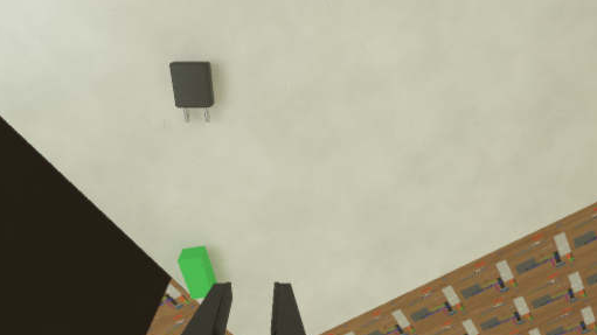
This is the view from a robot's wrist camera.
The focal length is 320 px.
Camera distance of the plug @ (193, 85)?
11.3 inches
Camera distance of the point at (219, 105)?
12.2 inches
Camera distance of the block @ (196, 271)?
14.3 inches
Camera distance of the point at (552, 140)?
13.3 inches
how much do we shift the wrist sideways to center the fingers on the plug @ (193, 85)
Left 2.9 inches
